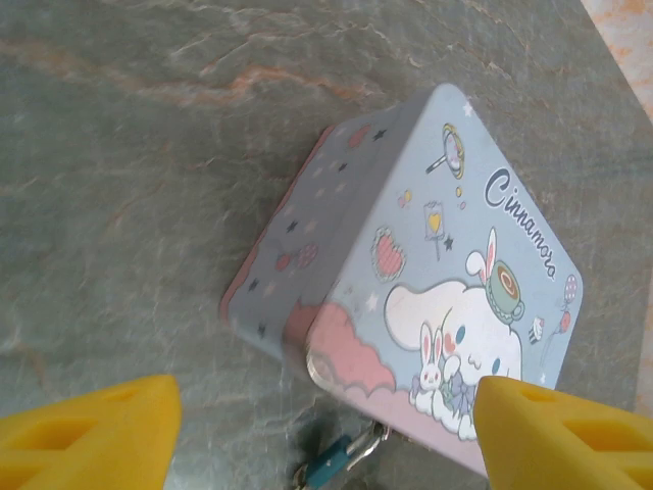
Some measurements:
Tell me the distance between the camera and the point at (x=463, y=56).
a) 13.7 cm
b) 29.0 cm
Answer: b
Depth difference? the point at (x=116, y=155) vs. the point at (x=158, y=378).
a) 12.4 cm
b) 7.0 cm
Answer: b
Which one is more in the foreground, the point at (x=199, y=341) or the point at (x=650, y=333)?
a) the point at (x=199, y=341)
b) the point at (x=650, y=333)
Answer: a
What is the Euclidean distance between the point at (x=116, y=155) and the point at (x=650, y=333)?
a) 123.2 cm
b) 77.5 cm
Answer: b
The point at (x=416, y=215) is how far from the camera?
a) 121.9 cm
b) 30.1 cm
c) 60.6 cm
d) 15.0 cm
Answer: d
please estimate depth for the point at (x=17, y=203)
a) 51.9 cm
b) 13.9 cm
c) 7.2 cm
d) 26.9 cm
Answer: b
Report the point-to-point distance between the point at (x=416, y=215) and the point at (x=158, y=378).
a) 5.4 cm
b) 19.7 cm
c) 10.3 cm
Answer: c
How far does the point at (x=199, y=341) sit from the point at (x=463, y=56)?
a) 152.7 cm
b) 47.5 cm
c) 26.5 cm
d) 85.1 cm
Answer: c
